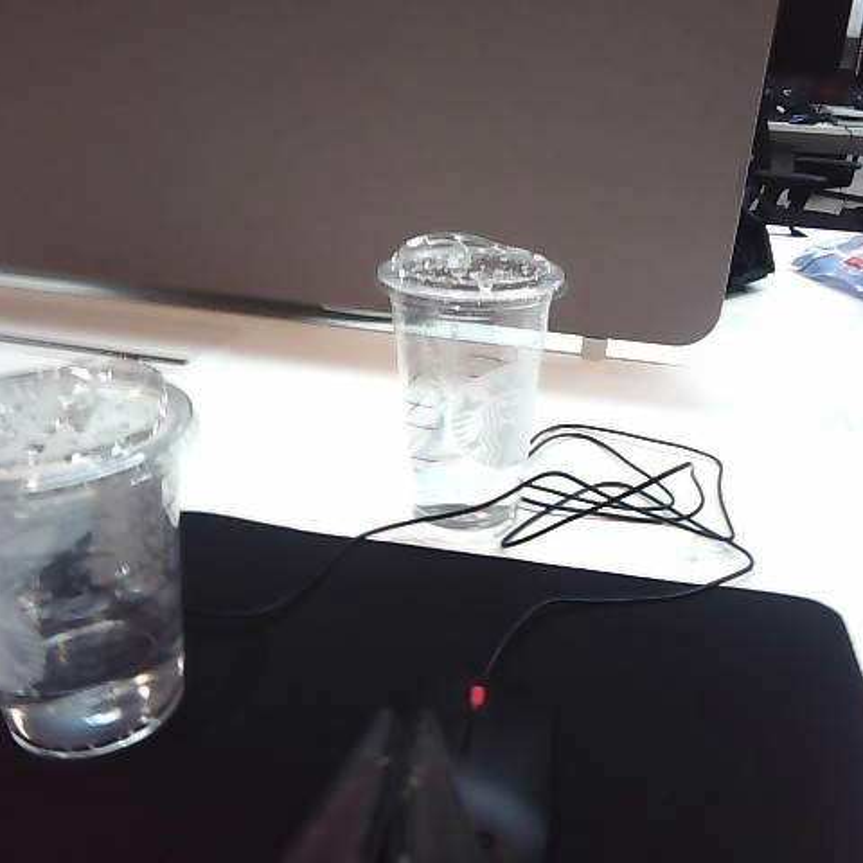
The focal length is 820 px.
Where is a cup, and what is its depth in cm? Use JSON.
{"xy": [53, 556], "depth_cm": 25.9}
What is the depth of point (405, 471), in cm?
51.7
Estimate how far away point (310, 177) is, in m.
0.701
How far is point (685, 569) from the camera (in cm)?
43.2
